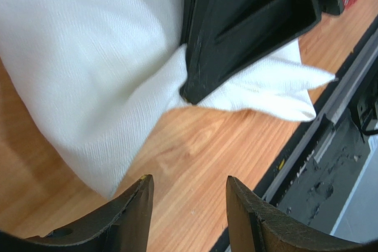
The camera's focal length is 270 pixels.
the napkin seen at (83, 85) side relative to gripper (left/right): left
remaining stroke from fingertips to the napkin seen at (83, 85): 23 mm
